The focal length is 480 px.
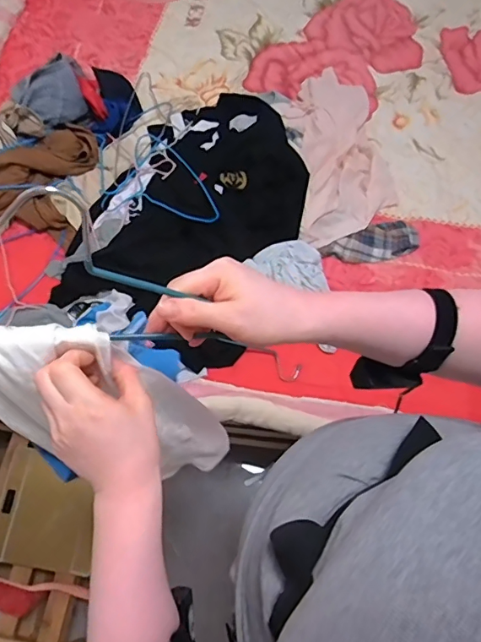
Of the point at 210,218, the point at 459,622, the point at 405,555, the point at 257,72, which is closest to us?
the point at 459,622

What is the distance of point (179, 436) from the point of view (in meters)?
0.581

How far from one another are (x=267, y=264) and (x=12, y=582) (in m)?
1.021

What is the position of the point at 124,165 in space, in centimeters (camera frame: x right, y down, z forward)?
(-29.2, -39.2, 120.7)

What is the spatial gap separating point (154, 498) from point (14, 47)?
149.7 centimetres

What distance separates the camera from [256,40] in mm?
1440

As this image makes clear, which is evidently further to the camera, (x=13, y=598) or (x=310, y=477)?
(x=13, y=598)

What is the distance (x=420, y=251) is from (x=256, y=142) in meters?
0.485

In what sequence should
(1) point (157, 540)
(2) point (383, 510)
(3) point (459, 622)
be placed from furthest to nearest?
(1) point (157, 540)
(2) point (383, 510)
(3) point (459, 622)

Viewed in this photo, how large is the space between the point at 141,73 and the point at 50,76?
29.1 cm

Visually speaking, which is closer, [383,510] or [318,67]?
[383,510]

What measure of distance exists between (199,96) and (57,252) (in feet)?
2.003

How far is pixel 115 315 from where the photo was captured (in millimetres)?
996

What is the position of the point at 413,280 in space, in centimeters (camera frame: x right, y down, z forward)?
(41.5, -9.9, 115.3)

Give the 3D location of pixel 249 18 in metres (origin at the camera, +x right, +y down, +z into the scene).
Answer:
(0.027, -0.923, 1.462)

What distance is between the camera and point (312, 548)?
0.404 meters

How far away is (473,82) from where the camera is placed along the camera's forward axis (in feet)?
4.520

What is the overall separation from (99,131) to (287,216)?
561 millimetres

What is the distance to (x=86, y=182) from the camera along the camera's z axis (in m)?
1.209

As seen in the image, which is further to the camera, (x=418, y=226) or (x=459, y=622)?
(x=418, y=226)

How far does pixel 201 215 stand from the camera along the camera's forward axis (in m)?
1.032

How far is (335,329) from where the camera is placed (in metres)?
0.389

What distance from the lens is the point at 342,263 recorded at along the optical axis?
1.167m
